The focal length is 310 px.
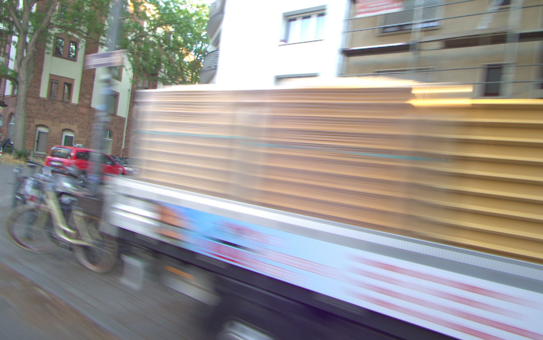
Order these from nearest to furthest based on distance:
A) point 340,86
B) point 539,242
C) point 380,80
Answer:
1. point 539,242
2. point 380,80
3. point 340,86

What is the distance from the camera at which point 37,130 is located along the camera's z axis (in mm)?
29464

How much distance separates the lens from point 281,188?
2017 mm

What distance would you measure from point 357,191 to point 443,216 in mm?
477

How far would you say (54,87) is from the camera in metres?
35.5

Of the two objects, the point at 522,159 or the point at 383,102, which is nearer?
the point at 522,159

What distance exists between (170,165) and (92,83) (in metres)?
33.3

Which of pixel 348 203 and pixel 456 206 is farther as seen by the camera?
pixel 348 203

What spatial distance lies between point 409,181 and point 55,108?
35.3 meters

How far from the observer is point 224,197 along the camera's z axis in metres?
2.31

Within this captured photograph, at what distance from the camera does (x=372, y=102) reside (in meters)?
1.66

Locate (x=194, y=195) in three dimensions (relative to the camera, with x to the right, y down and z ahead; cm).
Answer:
(-55, 18, 221)

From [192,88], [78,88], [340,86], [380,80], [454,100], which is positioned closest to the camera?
[454,100]

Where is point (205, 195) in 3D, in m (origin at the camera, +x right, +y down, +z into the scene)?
(-0.50, 0.19, 2.39)

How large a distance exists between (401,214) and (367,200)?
0.24 metres

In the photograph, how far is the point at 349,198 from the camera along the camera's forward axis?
5.93ft

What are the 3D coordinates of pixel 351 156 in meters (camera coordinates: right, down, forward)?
(0.48, -0.08, 1.82)

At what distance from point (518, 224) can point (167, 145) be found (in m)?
2.41

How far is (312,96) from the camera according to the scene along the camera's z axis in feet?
6.28

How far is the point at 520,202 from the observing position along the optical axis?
4.31 feet

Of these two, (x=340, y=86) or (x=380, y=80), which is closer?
(x=380, y=80)

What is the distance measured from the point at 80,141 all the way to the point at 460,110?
3479 cm

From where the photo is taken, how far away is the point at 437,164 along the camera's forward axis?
4.99 feet
